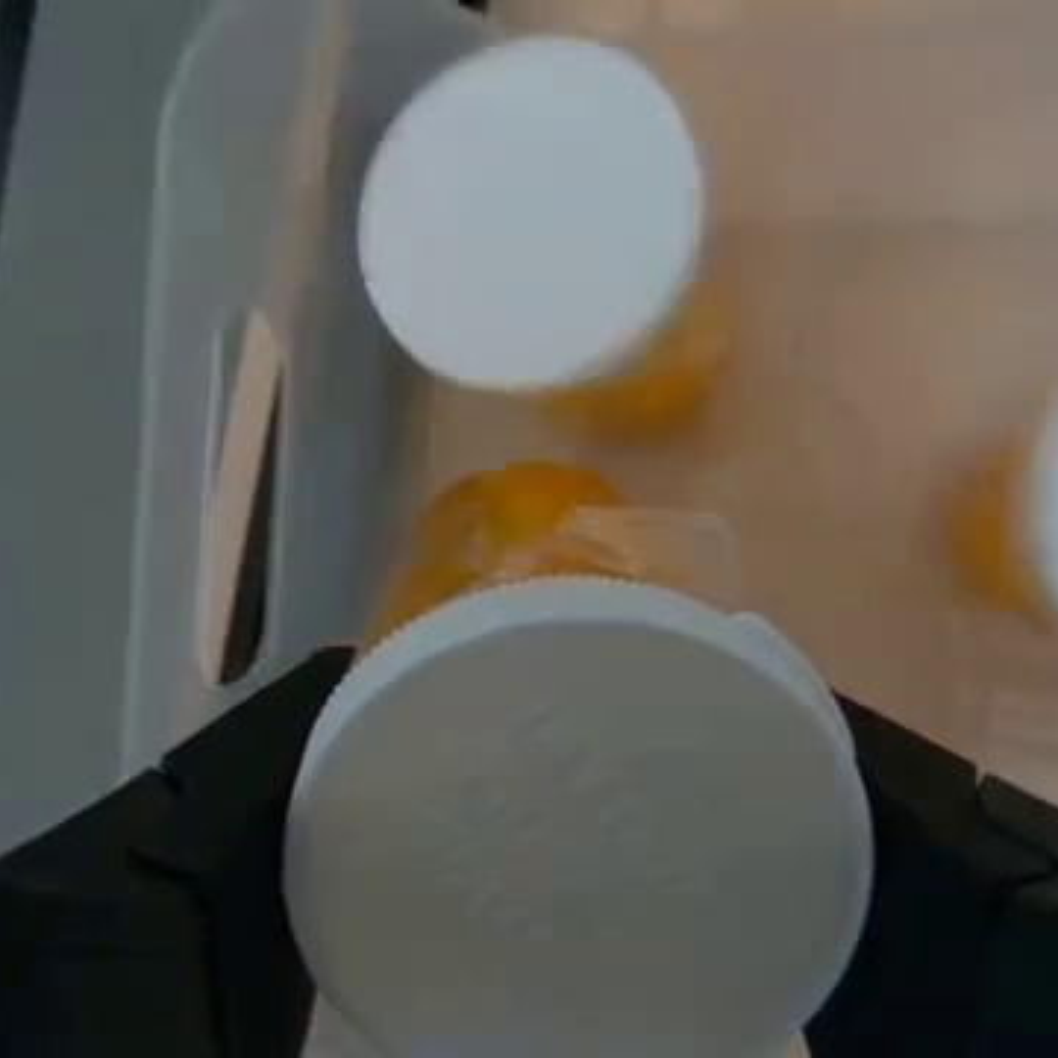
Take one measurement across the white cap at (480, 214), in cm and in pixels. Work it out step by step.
Actual size ≈ 4.2 cm
Opposite edges: (360, 214), (700, 214)
Size in pixels = 700 − 360 = 340 px
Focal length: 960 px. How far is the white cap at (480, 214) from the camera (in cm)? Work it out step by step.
Depth = focal length × actual size ÷ size in pixels = 960 × 4.2 ÷ 340 = 11.9 cm
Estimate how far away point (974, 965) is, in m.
0.06
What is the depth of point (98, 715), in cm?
128.0
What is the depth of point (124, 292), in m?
1.25
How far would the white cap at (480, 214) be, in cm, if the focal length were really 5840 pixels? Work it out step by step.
Depth = focal length × actual size ÷ size in pixels = 5840 × 4.2 ÷ 340 = 72.1 cm
